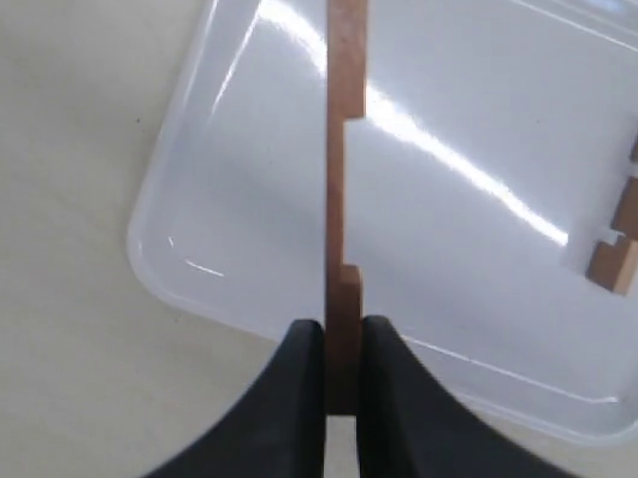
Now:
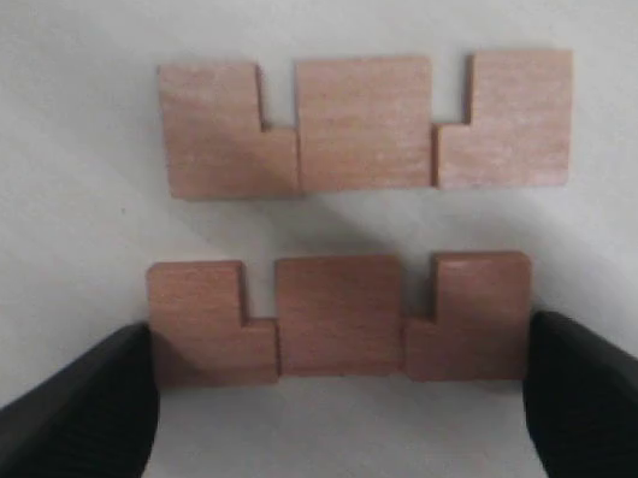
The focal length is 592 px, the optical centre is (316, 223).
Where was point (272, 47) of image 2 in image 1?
out of view
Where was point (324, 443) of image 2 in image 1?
out of view
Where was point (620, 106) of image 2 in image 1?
out of view
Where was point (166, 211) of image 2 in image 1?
out of view
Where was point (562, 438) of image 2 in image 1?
on the gripper
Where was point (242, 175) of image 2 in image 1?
out of view
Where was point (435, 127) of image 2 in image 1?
out of view
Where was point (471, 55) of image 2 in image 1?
out of view
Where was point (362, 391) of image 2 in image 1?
out of view
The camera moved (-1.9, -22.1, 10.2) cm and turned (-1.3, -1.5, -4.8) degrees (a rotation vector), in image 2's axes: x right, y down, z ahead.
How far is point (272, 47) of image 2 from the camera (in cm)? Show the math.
Match in image 1: out of view, so can't triangulate
Depth ~ 11.2 cm
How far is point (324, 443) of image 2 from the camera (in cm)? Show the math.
Match in image 1: out of view, so can't triangulate
Depth ~ 13.1 cm
